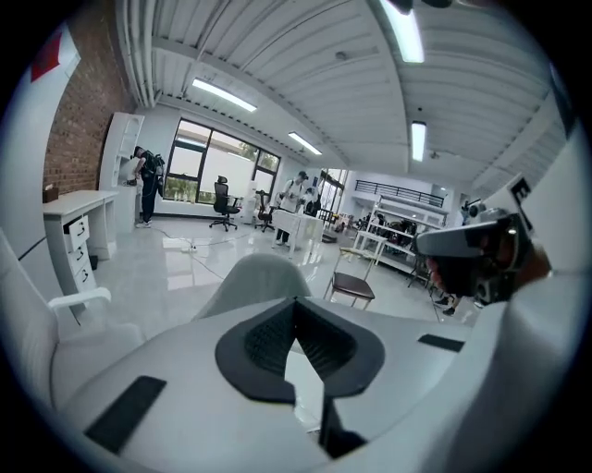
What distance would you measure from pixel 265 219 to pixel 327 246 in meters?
2.040

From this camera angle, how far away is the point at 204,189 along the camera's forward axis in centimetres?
352.8

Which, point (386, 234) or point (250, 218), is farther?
point (250, 218)

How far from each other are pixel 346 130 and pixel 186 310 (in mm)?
4047

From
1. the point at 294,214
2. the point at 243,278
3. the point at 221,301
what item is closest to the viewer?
the point at 221,301

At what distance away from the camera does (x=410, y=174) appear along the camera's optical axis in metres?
3.361

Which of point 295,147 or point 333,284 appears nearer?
point 333,284

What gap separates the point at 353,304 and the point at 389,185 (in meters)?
5.377

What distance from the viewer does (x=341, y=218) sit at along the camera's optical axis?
5.209 meters

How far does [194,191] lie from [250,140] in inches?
92.36

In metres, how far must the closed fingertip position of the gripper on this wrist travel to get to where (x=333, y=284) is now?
1.140

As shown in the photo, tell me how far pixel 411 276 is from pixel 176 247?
537.6 centimetres

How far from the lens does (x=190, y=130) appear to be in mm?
2648

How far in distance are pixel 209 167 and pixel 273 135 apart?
7.241 feet

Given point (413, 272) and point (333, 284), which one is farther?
point (413, 272)

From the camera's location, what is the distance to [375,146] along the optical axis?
9.573ft

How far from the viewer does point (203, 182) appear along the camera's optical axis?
135.62 inches

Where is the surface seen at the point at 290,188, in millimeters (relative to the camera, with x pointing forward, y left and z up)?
(2923, 96, 955)

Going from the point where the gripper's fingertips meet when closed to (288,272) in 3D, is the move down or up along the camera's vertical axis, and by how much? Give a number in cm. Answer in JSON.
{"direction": "down", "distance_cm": 10.5}

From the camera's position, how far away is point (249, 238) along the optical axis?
3.000 m

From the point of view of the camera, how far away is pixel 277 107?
2.106m

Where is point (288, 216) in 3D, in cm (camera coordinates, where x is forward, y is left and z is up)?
(249.6, 13.1, 29.7)

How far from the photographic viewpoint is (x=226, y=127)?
3.213 m

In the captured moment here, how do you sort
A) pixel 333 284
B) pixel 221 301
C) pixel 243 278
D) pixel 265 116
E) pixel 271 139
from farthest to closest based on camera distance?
pixel 271 139
pixel 265 116
pixel 333 284
pixel 243 278
pixel 221 301

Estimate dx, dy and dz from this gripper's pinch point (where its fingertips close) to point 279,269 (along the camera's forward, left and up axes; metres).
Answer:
(0.434, 0.070, -0.093)

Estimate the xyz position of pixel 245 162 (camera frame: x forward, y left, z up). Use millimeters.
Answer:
(4174, 1646, 2352)

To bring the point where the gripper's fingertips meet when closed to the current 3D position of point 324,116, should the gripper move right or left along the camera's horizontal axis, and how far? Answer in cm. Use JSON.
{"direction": "right", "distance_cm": 59.4}
